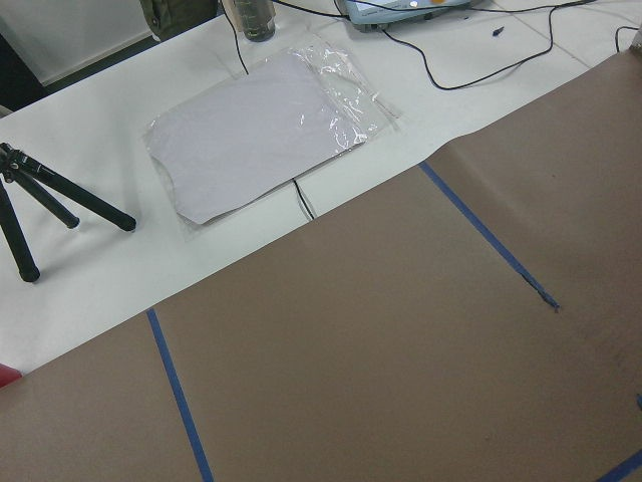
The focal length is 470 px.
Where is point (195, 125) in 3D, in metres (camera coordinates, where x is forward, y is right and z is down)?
(0.884, -0.239, -0.225)

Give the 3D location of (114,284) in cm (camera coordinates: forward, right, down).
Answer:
(72.9, -32.3, 6.4)

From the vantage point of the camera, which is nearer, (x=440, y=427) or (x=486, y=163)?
(x=440, y=427)

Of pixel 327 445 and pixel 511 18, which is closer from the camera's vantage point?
pixel 327 445

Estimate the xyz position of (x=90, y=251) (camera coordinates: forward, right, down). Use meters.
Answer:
(0.771, -0.381, 0.013)

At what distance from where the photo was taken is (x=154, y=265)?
0.737 meters

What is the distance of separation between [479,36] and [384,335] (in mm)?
674

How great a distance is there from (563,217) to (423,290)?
0.192 m

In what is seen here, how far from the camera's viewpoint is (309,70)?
91.8 cm

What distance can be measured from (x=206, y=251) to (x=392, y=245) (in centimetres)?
31.5

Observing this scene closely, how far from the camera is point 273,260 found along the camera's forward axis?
0.593 meters

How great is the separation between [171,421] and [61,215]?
0.429 metres

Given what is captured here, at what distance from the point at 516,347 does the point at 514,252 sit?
0.115 metres

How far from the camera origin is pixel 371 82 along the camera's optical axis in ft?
2.887

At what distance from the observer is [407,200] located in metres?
0.606

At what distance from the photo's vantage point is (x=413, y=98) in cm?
84.2

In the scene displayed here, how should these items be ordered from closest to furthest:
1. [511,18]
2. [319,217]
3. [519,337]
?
[519,337] < [319,217] < [511,18]

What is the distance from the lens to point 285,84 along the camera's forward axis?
2.961ft

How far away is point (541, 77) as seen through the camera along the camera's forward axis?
0.823 m

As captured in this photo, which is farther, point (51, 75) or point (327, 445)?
point (51, 75)

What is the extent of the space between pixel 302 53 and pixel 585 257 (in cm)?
67.3

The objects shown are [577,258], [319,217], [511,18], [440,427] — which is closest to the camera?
[440,427]

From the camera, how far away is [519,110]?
2.143 feet
